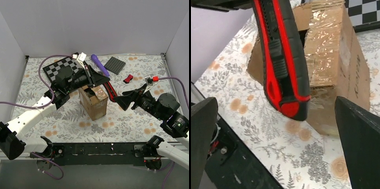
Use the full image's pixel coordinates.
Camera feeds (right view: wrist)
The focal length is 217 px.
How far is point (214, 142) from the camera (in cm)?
60.1
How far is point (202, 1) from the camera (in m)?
0.190
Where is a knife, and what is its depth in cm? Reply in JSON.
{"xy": [283, 50], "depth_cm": 17.4}
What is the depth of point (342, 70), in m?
0.299
